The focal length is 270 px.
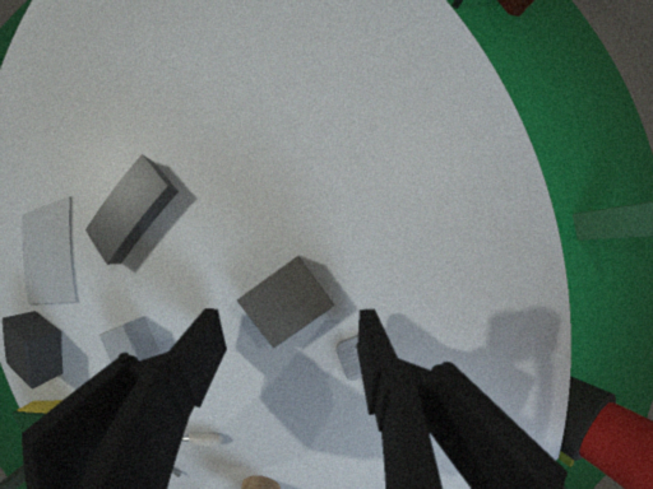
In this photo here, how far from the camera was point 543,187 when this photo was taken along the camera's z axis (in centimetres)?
15.3

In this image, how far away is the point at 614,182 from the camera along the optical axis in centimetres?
118.5

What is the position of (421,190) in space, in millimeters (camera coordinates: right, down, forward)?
(53, -30, 142)

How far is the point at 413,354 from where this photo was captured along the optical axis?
0.139 m

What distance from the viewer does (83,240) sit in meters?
0.123

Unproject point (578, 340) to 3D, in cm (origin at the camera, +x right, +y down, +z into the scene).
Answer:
(159.6, 61.0, 109.4)

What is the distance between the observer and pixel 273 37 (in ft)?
0.452

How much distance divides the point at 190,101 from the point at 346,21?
119mm

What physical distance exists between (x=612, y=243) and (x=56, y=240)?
2490 millimetres

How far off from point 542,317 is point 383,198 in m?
0.152

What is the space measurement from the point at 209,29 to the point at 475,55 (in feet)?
0.654

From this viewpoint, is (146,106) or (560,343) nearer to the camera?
(146,106)

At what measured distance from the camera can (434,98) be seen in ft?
0.478

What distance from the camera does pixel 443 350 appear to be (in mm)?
141

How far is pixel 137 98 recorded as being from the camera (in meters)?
0.128
